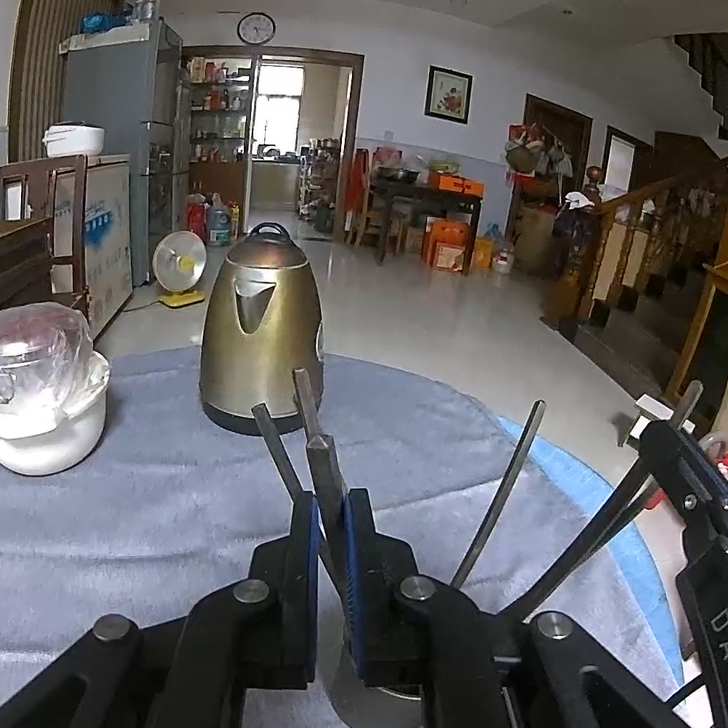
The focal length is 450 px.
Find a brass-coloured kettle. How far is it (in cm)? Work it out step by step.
Pixel: (262, 333)
Opposite edges: (203, 328), (322, 328)
Size in pixels = 322 − 203 = 119 px
True size ≈ 13.3 cm
Distance = focal length × true size ÷ size in pixels = 450 × 13.3 ÷ 119 = 50.3 cm
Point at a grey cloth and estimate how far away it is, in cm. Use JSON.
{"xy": [70, 544], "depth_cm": 33.5}
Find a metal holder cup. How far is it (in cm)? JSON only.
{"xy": [382, 710], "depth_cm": 20.2}
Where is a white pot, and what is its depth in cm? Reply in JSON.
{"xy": [37, 424], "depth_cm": 34.6}
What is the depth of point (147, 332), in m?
2.101
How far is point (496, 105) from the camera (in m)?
3.697
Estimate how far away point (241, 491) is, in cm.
42.9
